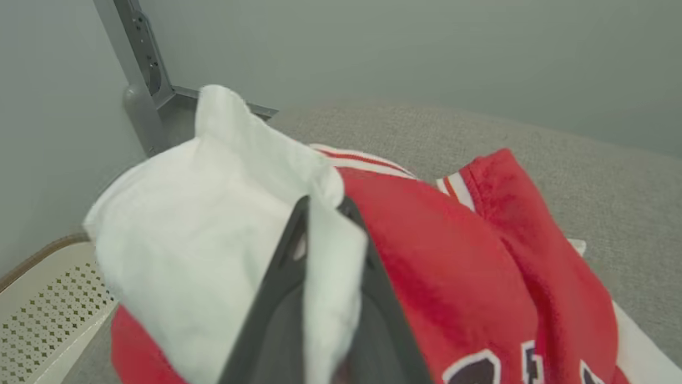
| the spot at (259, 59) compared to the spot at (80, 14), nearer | spot at (80, 14) |
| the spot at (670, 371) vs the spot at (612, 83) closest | spot at (670, 371) |
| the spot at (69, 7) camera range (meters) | 0.420 |
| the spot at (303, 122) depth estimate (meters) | 0.361 |
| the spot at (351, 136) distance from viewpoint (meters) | 0.337 |
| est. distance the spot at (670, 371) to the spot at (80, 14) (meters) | 0.577 |
